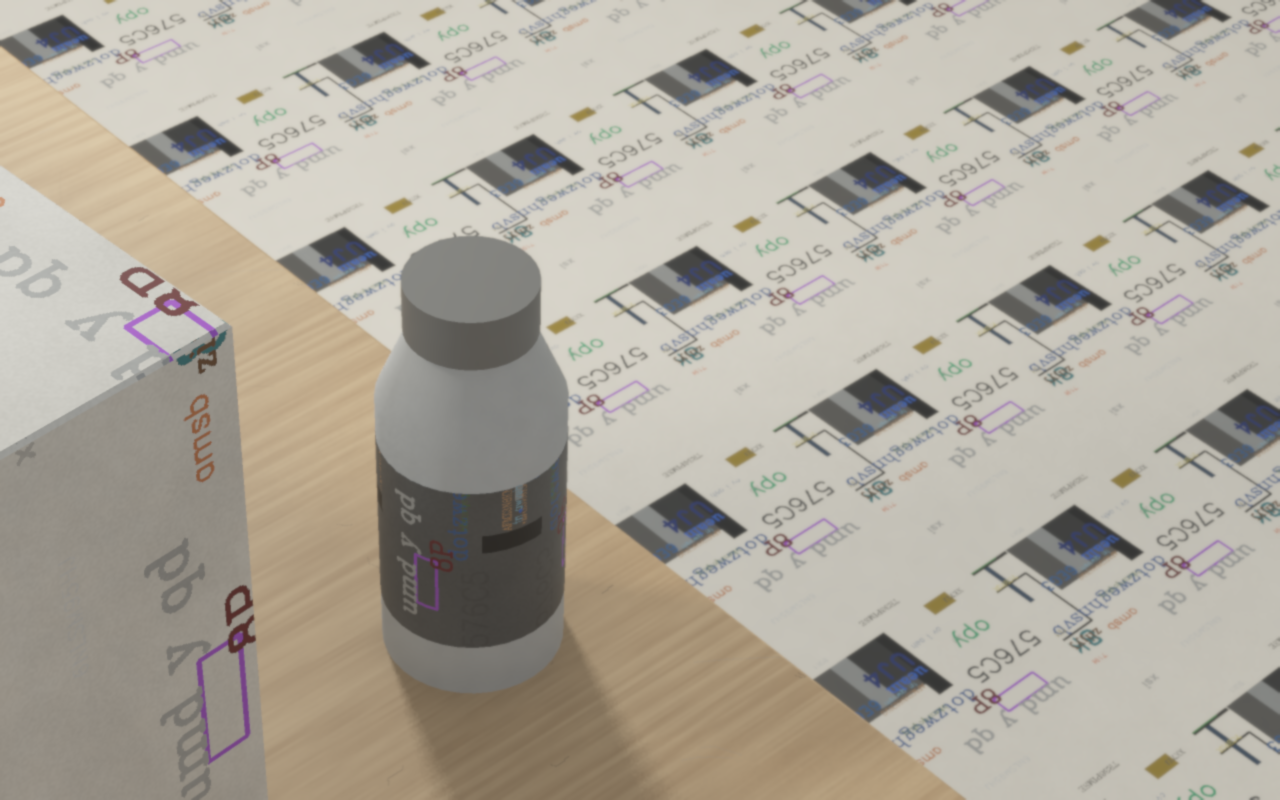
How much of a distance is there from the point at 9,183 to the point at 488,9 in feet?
4.984

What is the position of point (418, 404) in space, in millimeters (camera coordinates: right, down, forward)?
(-47, 1, 618)

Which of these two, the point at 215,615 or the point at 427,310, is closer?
the point at 215,615

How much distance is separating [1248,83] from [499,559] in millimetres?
1408

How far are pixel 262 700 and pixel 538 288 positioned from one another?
0.124 metres

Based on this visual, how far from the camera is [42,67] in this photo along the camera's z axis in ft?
6.295

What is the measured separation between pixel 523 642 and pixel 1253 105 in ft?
4.492

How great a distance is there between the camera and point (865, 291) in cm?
176.6

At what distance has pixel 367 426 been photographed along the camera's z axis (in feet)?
2.411

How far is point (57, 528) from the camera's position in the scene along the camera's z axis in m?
0.455

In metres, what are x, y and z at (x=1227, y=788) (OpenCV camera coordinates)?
(0.299, 0.198, 1.468)

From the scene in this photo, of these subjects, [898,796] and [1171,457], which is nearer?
[898,796]

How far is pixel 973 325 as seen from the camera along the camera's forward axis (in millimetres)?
1745

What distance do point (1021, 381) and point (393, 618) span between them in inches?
42.63

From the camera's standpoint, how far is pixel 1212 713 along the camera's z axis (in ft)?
4.944

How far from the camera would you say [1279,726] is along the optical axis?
1.502m

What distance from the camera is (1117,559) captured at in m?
1.593

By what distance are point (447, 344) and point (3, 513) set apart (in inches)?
6.90

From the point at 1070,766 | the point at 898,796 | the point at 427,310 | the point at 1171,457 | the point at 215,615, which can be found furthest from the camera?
the point at 1171,457

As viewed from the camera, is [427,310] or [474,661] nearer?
[427,310]

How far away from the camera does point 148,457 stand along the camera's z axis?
0.463 meters

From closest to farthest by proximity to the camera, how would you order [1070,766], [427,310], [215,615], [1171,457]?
[215,615] < [427,310] < [1070,766] < [1171,457]

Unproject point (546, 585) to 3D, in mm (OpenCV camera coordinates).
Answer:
(-21, 42, 655)
